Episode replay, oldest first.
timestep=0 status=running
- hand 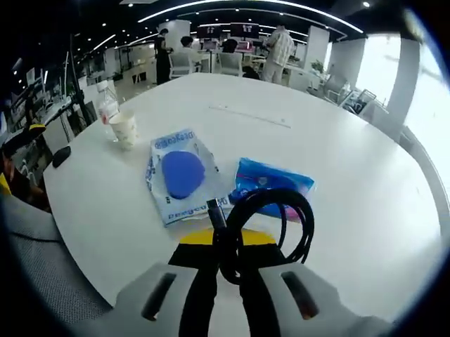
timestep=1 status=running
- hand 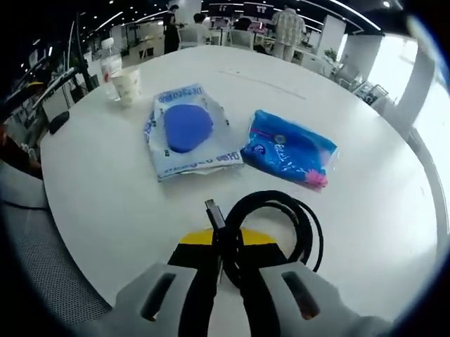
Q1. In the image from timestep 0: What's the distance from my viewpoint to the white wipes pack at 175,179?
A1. Around 0.245 m.

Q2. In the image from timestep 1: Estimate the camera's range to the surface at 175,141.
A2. About 0.195 m from the camera.

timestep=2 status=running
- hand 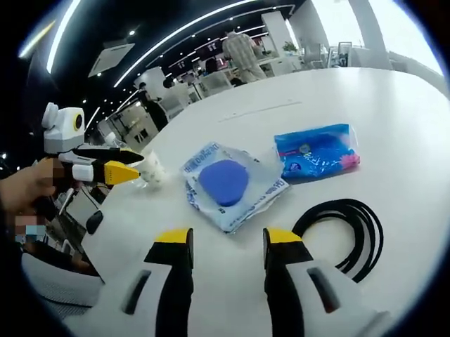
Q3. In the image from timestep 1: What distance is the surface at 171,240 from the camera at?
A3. It's 0.128 m away.

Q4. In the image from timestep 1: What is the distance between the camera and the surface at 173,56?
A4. Maybe 0.562 m.

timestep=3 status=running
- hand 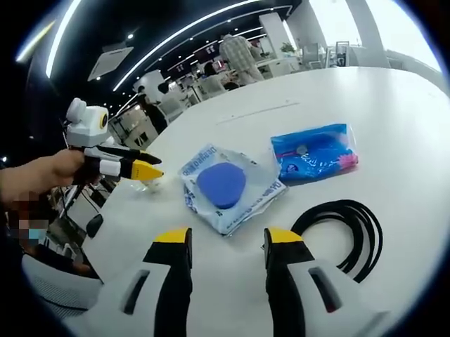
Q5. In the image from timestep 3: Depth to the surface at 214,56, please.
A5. About 2.505 m from the camera.

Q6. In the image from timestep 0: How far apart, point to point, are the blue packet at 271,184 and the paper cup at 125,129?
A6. It's about 0.321 m.

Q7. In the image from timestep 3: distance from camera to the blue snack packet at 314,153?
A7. Around 0.197 m.

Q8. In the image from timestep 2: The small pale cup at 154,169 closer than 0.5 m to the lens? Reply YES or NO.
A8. YES.

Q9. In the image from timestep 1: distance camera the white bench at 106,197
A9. The depth is 0.143 m.

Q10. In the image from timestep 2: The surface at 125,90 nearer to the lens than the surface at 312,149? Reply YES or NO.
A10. NO.

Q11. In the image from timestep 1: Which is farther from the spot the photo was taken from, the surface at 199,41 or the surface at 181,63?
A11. The more distant is the surface at 199,41.

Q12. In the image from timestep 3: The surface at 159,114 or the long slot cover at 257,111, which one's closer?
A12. The long slot cover at 257,111 is the nearer one.

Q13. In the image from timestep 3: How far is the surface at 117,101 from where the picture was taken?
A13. The depth is 4.196 m.

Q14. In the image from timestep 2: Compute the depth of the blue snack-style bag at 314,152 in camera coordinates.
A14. Estimated at 0.199 m.

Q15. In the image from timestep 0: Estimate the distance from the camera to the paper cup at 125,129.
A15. Around 0.268 m.

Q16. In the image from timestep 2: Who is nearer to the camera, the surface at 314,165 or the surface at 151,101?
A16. The surface at 314,165 is nearer the lens.

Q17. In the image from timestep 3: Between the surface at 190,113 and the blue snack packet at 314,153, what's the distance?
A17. 0.858 m

